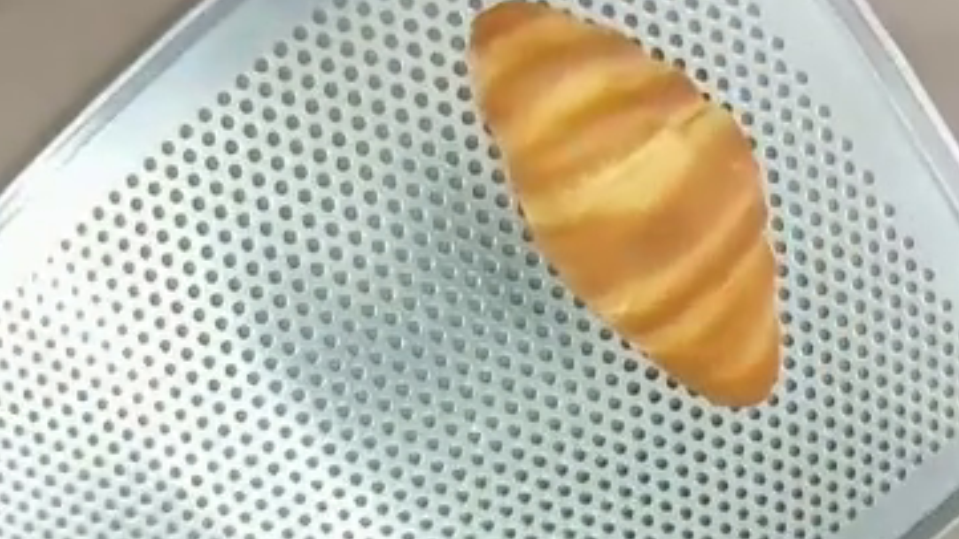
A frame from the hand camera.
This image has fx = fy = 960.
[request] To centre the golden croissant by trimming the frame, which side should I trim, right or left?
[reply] left
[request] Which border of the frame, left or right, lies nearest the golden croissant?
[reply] right
